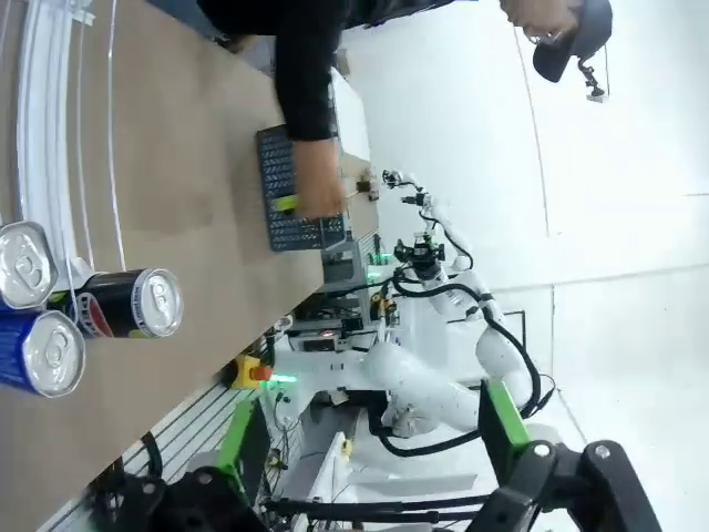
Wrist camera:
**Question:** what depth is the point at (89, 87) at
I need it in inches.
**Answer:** Roughly 14 in.

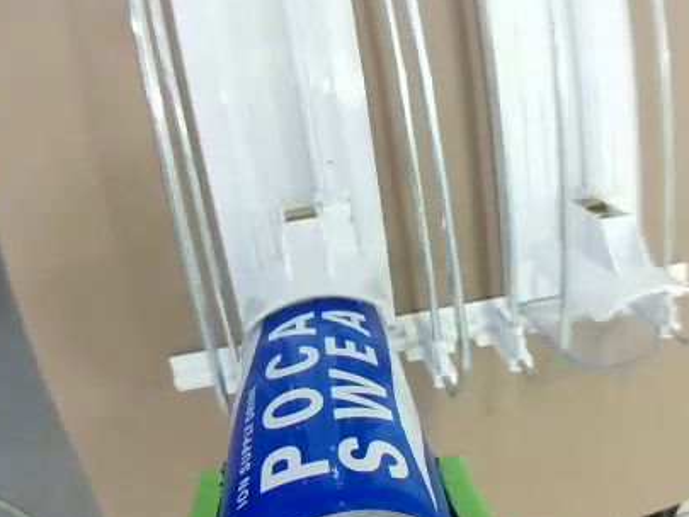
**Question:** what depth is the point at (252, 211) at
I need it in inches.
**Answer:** Roughly 9 in.

